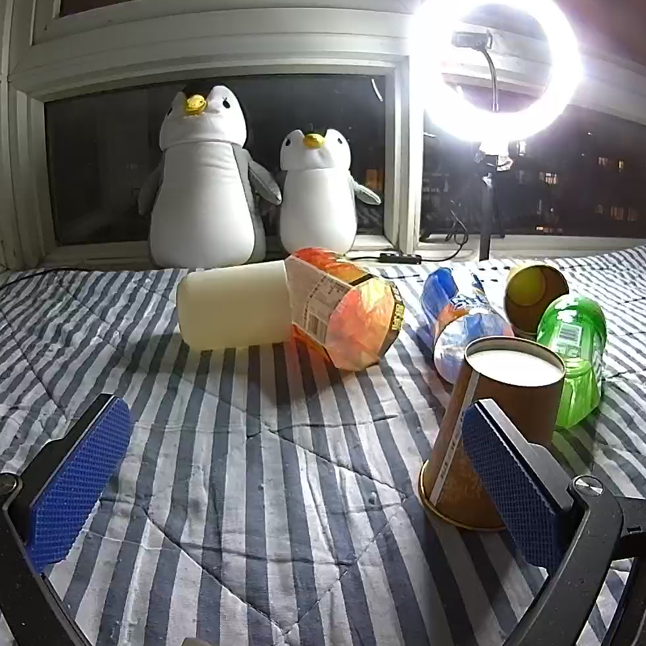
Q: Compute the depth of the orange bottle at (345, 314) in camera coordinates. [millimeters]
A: 294 mm
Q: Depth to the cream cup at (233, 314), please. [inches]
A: 13.2 in
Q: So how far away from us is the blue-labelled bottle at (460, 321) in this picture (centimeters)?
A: 28.1 cm
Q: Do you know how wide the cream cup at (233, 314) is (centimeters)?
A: 9.5 cm
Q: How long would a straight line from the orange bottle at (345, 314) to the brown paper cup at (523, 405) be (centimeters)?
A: 16.1 cm
